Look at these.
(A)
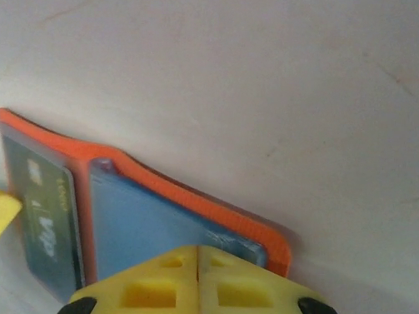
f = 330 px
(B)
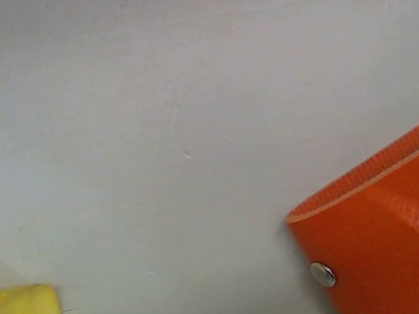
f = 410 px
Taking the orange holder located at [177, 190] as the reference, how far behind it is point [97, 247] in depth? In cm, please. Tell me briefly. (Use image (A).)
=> By about 2.5 cm.
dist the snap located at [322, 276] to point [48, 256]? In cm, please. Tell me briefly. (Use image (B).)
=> 6.1 cm
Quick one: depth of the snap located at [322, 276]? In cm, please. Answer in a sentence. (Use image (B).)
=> It's 8.9 cm away.
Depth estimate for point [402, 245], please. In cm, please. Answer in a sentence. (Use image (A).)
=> The camera is 8.3 cm from point [402, 245].
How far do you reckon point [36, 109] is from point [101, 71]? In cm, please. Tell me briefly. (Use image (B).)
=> Approximately 1.7 cm.
